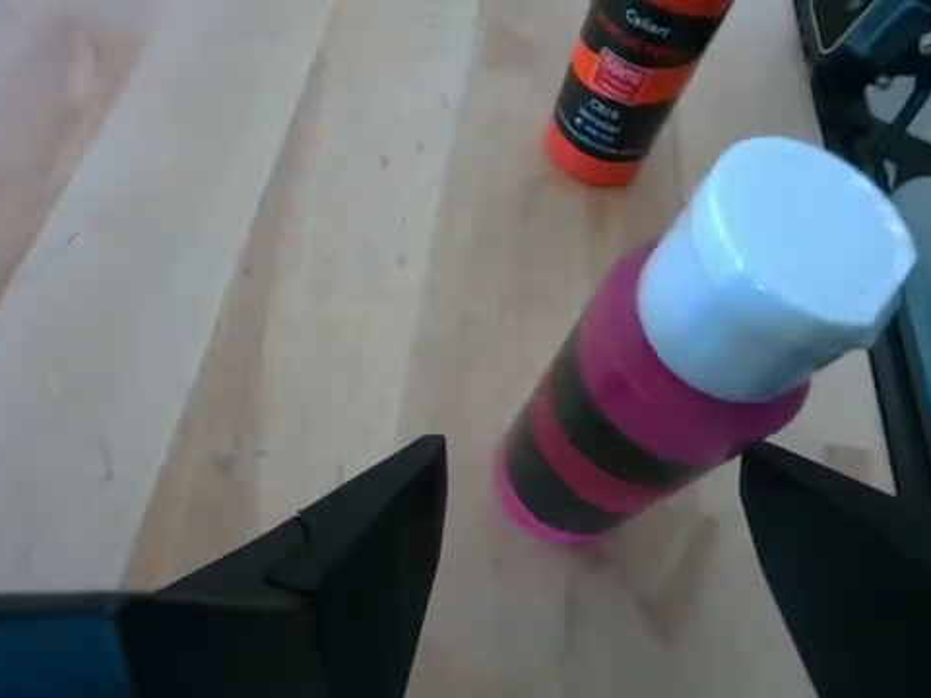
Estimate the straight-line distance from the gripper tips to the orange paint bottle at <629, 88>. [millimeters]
Estimated at 107 millimeters.

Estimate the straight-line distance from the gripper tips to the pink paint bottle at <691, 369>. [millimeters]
Estimated at 39 millimeters.

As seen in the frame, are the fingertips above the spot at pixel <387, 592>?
Yes.

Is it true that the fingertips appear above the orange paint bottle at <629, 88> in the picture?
No.

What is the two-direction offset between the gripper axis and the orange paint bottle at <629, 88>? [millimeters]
Go 14 millimeters to the right and 65 millimeters up.

